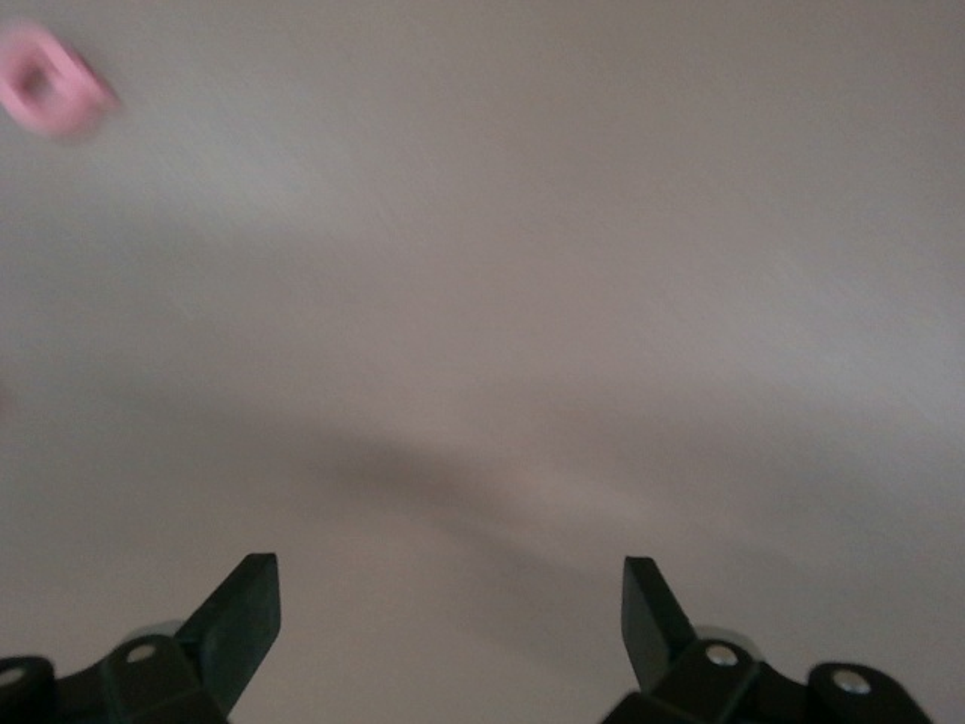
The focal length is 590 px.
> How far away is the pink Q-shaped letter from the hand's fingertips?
About 23.3 cm.
